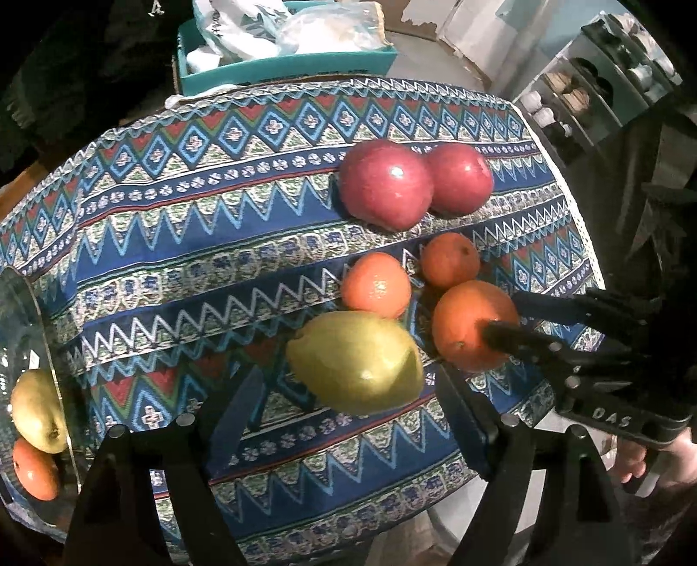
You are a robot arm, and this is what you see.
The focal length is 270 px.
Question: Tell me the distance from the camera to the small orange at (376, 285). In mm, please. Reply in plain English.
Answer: Looks like 164 millimetres.

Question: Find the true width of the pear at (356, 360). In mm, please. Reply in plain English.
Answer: 68 millimetres wide.

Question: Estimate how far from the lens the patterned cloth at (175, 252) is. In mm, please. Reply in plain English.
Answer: 163 millimetres or so.

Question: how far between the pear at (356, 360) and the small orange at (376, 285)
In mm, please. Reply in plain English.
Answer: Roughly 54 millimetres in a straight line.

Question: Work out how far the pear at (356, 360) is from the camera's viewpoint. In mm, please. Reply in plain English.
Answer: It's about 127 millimetres away.

